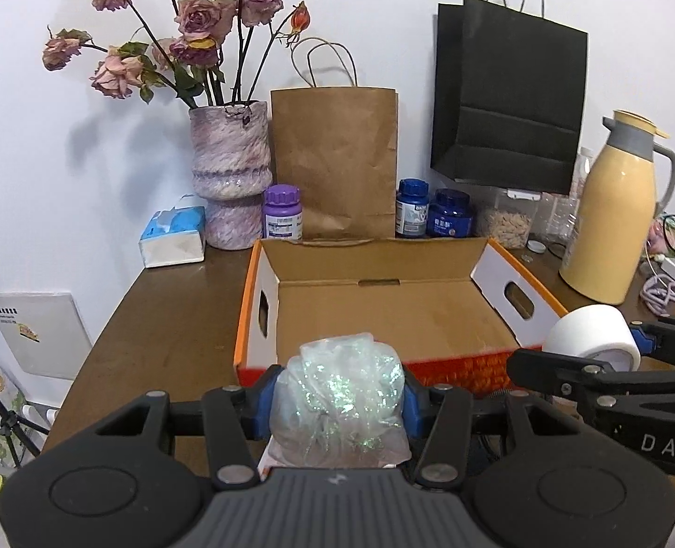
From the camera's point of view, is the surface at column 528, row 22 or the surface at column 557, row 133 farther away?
the surface at column 557, row 133
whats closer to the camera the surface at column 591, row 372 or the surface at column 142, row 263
the surface at column 591, row 372
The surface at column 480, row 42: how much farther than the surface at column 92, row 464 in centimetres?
approximately 38 cm
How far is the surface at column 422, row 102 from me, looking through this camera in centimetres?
approximately 57 cm
